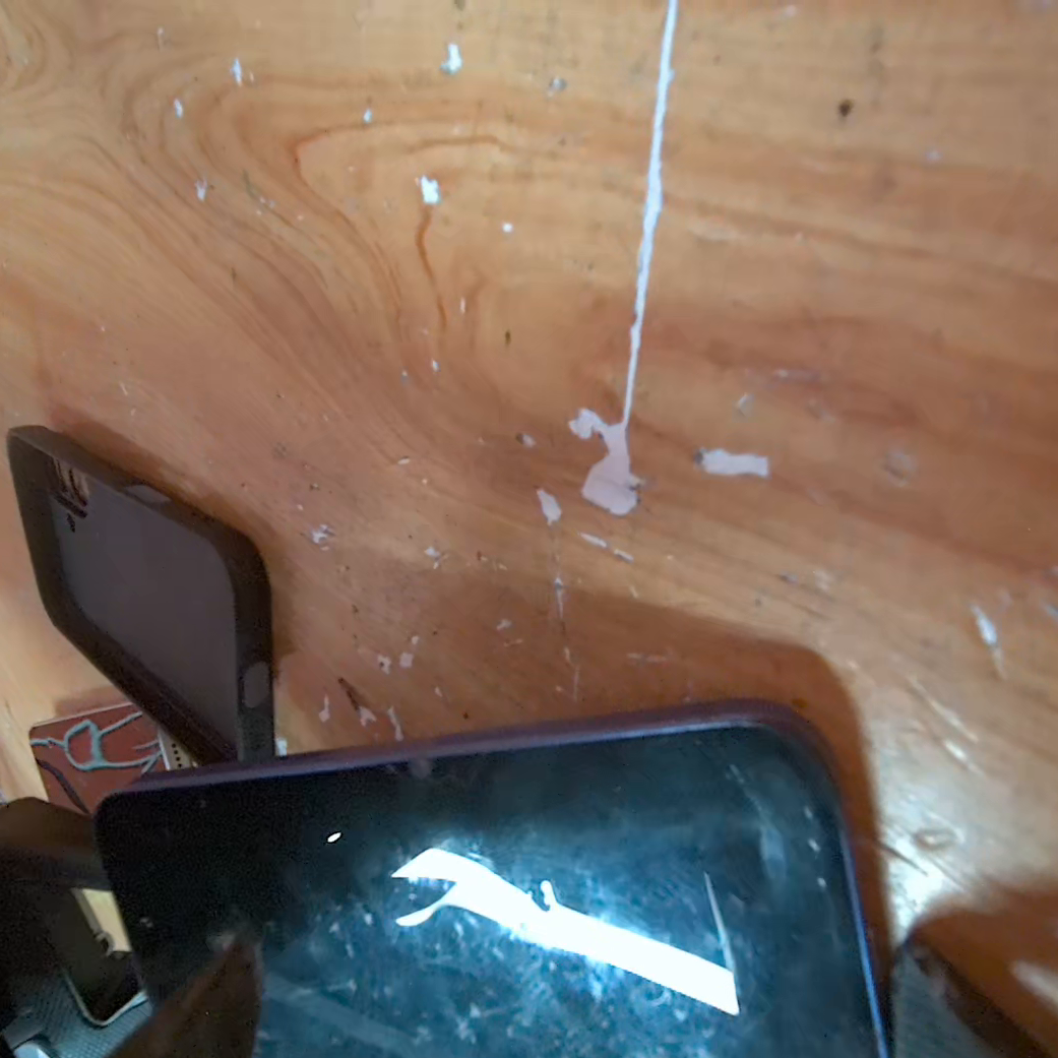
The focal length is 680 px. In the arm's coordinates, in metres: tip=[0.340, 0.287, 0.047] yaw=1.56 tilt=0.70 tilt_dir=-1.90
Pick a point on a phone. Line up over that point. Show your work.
Phone: pixel (558, 929)
Spot straight below the gripper: (611, 934)
Offset right in the picture ~ -0.008 m
Offset up in the picture ~ -0.002 m
Picture right, in the arm's axes = (cos(yaw), sin(yaw)) = (cos(1.56), sin(1.56)) = (0.011, 1.000)
Picture up, in the arm's axes = (-sin(yaw), cos(yaw)) = (-1.000, 0.011)
Move = offset right * picture right + offset up * picture up = -0.008 * (0.011, 1.000) + (-0.002) * (-1.000, 0.011) = (0.002, -0.008) m
New position = tip + move = (0.340, 0.287) + (0.002, -0.008) = (0.342, 0.279) m
Length of the move = sqrt(0.002**2 + (-0.008)**2) = 0.008 m
Lined up to begin with (within 0.02 m)? 0.008 < 0.02, so yes
